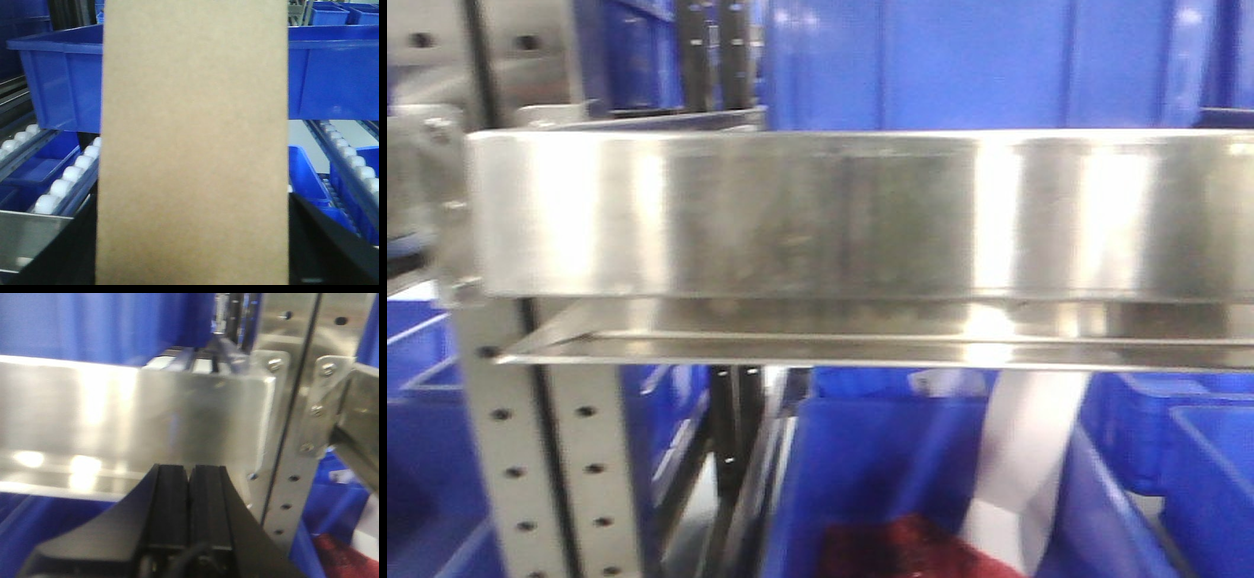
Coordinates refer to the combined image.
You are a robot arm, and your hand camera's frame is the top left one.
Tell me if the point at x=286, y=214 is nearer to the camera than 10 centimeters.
Yep

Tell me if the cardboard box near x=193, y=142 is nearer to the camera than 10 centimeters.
Yep

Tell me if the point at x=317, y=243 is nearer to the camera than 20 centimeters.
Yep

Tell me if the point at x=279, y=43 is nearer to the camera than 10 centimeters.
Yep

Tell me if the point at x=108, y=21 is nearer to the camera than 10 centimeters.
Yep

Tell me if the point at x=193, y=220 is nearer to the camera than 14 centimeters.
Yep

